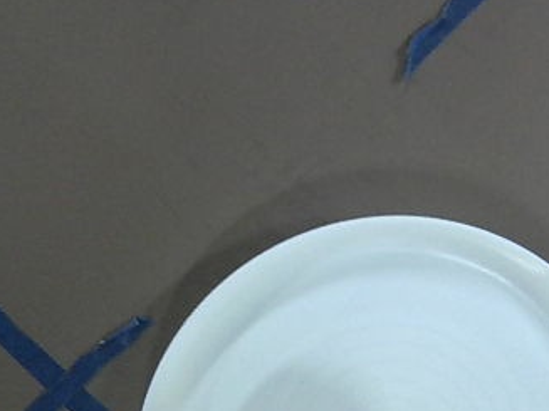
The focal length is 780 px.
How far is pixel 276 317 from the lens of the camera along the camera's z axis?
0.288m

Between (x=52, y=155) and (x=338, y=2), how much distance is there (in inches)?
4.71

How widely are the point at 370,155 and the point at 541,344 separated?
96 millimetres

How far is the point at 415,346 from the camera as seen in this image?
11.33 inches

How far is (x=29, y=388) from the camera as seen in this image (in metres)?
0.296

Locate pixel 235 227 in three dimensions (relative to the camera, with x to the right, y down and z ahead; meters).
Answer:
(-0.014, 0.008, 0.295)

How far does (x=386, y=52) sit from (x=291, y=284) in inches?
3.68

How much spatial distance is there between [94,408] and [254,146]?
115 mm

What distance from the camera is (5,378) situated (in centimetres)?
29.7

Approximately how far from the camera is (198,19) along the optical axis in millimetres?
298

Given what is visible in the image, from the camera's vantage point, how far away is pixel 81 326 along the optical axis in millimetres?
297

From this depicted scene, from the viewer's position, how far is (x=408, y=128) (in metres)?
0.294

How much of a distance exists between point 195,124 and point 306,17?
0.188 feet

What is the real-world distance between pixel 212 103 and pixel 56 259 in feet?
0.269

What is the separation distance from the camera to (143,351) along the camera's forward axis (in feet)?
0.969

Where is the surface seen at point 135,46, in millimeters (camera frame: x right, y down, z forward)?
(-51, -58, 298)

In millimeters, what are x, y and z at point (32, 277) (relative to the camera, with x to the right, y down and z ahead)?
(-89, 27, 298)

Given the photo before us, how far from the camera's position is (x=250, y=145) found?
29.6 centimetres
